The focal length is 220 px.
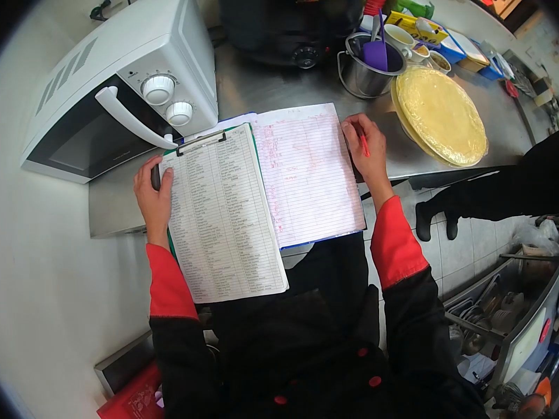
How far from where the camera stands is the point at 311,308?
1.481 ft

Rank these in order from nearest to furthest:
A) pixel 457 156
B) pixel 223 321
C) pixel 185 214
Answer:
pixel 457 156 < pixel 185 214 < pixel 223 321

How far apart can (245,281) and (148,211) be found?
23.6 cm

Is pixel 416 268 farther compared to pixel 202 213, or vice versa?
pixel 202 213

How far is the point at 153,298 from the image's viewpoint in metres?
0.33

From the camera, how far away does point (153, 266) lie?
0.35m

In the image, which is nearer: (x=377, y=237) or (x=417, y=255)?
(x=417, y=255)

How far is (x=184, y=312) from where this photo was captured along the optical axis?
0.33 meters

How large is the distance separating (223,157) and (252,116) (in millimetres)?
103

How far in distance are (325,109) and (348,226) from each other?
0.25m

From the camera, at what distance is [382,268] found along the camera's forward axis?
0.34 m

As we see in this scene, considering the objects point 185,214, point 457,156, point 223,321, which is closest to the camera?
point 457,156

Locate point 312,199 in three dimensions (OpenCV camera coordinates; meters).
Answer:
(0.061, -0.018, 0.400)

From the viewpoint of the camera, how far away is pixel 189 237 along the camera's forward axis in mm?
403

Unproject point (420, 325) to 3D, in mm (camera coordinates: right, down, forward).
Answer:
(226, 184, 252)

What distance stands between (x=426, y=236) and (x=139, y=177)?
1.48 meters

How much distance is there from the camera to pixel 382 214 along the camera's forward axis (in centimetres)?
35.1

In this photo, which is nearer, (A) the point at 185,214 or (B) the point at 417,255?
(B) the point at 417,255

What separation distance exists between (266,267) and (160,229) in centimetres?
21.9

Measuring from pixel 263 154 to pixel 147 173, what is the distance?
0.24 m

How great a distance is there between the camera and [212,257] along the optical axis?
15.69 inches

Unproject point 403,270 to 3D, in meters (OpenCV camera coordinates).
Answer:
(0.207, 0.100, 0.308)

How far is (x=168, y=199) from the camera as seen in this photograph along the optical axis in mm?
375
